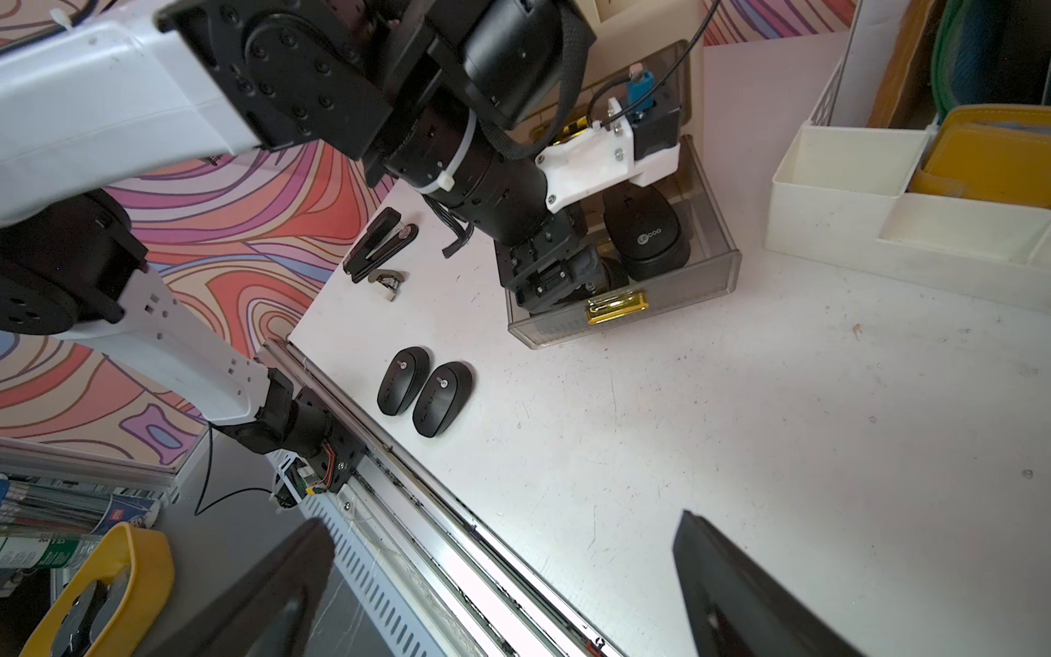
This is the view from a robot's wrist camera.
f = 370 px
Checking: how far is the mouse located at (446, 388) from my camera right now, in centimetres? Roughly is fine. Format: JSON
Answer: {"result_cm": 46}
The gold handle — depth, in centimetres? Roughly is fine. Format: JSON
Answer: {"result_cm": 35}
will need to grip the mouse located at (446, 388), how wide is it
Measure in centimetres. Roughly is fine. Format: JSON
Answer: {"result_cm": 6}
